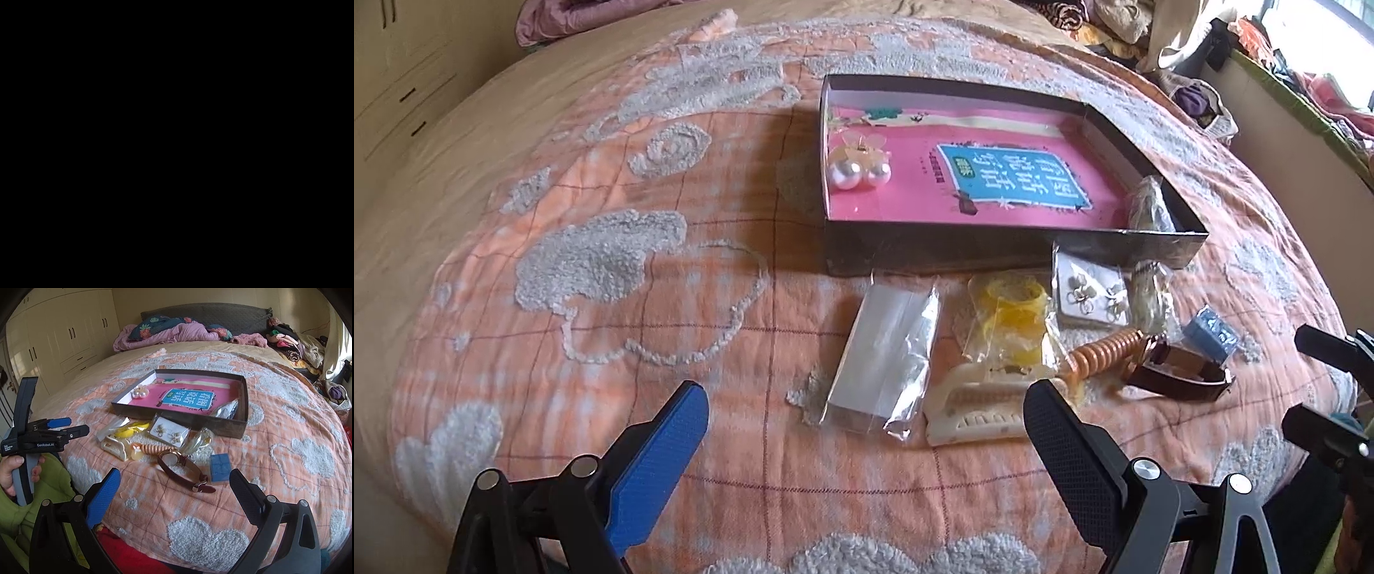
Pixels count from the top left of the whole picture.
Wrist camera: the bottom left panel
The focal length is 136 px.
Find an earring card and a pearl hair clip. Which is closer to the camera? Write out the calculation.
Earring card: at (169, 431), depth ≈ 24.8 cm
Pearl hair clip: at (140, 393), depth ≈ 35.2 cm
Depths: 24.8 < 35.2
Answer: earring card
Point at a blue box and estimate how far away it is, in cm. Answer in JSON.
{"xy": [220, 467], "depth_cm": 17.6}
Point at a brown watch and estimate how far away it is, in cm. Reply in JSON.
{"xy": [178, 466], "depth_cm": 21.0}
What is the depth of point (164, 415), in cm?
25.7
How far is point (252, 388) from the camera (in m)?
0.349
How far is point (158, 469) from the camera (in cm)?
20.6
